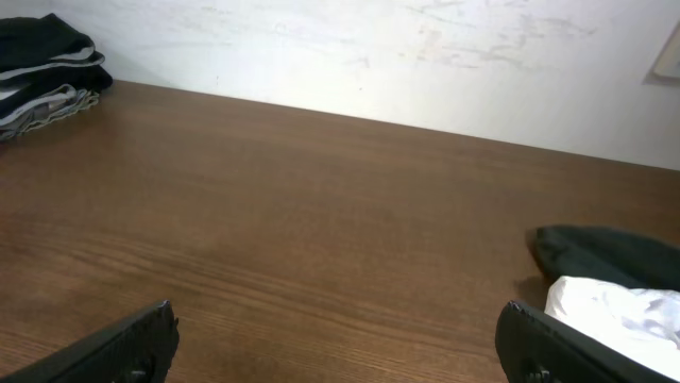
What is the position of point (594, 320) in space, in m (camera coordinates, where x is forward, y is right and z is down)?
(0.274, 0.207, 0.105)

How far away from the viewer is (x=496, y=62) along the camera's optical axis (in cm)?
53.4

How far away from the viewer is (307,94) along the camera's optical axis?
0.62m

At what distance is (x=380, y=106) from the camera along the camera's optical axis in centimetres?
60.9

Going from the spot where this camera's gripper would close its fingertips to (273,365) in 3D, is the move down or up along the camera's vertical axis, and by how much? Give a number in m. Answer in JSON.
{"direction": "down", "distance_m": 0.091}

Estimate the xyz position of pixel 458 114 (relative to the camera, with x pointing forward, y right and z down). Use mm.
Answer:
(591, 209, -130)

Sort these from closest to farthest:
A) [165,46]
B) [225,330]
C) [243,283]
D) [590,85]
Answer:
[225,330], [243,283], [590,85], [165,46]

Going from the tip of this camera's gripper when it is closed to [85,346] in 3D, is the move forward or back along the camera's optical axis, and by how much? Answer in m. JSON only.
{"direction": "back", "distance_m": 0.029}

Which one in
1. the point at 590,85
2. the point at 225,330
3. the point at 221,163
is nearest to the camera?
the point at 225,330

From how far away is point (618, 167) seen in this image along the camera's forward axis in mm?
560

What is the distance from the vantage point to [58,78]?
493 millimetres

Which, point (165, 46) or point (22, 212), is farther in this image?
point (165, 46)

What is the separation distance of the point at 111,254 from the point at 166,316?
28.2 centimetres

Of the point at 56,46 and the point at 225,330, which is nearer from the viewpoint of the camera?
the point at 225,330

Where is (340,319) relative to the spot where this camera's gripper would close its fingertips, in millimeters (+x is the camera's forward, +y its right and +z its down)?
(189, 3, 71)

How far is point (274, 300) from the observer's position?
0.29 metres

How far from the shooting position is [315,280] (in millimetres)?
315

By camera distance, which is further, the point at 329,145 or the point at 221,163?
the point at 329,145

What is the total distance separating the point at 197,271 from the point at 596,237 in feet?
1.33

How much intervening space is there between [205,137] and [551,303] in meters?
0.47

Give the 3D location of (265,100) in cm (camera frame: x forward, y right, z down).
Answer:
(64.5, -13.4, -16.8)

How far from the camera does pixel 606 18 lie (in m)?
0.48

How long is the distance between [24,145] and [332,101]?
451 mm

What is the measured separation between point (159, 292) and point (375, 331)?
0.18m

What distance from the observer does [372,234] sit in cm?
37.3

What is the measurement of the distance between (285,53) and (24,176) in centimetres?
40.0

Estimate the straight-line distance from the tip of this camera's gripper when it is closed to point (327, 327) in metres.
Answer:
0.20
